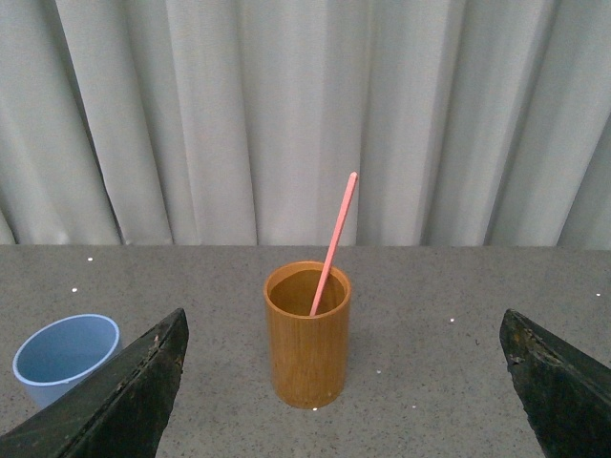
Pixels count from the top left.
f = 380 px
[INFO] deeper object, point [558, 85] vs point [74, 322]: Point [558, 85].
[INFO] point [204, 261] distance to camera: 60.2cm.
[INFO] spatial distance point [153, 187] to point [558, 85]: 61.6cm.
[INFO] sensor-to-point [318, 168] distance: 57.2cm.
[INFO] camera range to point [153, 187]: 59.0cm.
